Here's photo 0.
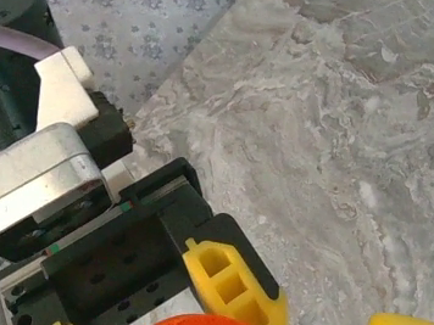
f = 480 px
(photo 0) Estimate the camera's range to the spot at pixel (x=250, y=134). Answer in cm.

61.5

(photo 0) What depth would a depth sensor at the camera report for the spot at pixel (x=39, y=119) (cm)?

15.2

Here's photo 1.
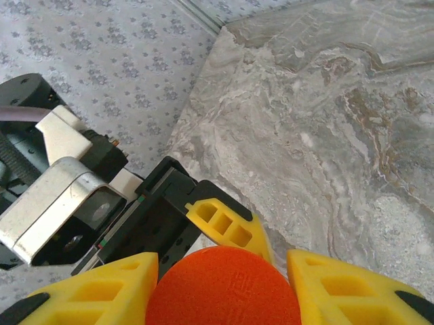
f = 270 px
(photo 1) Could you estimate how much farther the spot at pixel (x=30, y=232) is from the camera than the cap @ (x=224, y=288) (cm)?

2.1

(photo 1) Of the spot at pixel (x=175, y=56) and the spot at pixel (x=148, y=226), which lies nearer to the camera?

spot at pixel (x=148, y=226)

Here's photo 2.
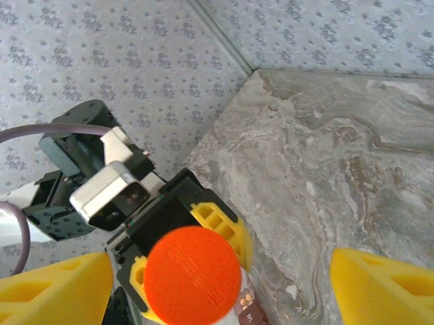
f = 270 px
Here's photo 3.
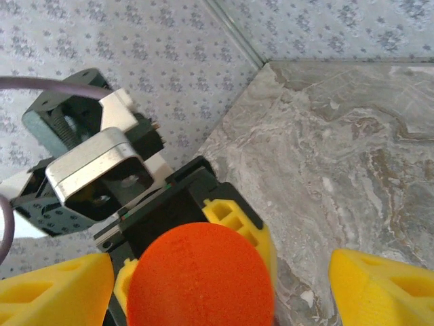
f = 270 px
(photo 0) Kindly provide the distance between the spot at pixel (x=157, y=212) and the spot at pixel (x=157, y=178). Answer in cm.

1.9

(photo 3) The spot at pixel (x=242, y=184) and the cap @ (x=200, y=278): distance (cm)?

50.6

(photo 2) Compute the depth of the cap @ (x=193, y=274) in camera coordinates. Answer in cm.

13.4

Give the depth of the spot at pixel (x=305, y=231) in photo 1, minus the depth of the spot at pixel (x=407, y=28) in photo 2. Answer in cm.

-5.9

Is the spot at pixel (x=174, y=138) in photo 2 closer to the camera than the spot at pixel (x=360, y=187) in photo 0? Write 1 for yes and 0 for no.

0

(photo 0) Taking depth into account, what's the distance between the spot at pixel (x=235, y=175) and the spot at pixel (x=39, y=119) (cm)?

44.3

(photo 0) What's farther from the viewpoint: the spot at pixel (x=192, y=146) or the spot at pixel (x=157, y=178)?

spot at pixel (x=192, y=146)

